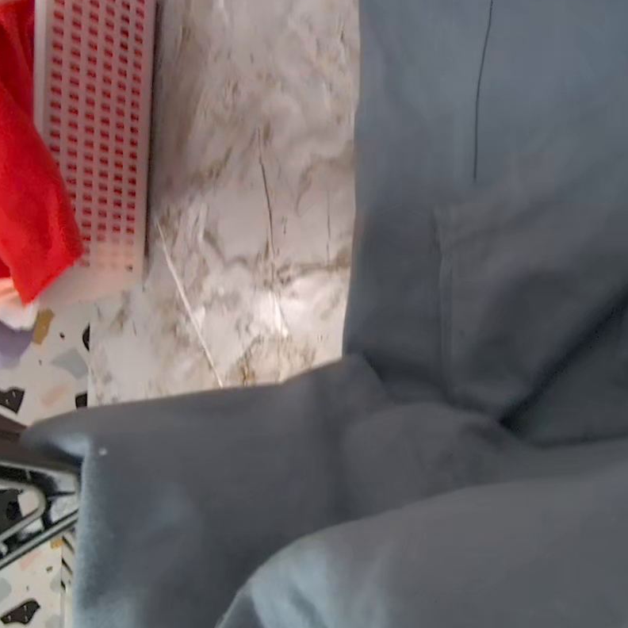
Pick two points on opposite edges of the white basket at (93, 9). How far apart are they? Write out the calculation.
True size ≈ 9.9 cm
Edges: (35, 90), (151, 94)
Apparent size = √((151 - 35)² + (94 - 90)²) = 116 px
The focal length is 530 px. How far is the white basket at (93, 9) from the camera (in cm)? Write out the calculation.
Distance = focal length · true size / apparent size = 530 · 9.9 / 116 = 45.2 cm
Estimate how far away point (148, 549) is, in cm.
15.1
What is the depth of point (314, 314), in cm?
34.6
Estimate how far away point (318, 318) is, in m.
0.34
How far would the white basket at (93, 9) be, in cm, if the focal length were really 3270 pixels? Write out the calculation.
Distance = focal length · true size / apparent size = 3270 · 9.9 / 116 = 279.1 cm
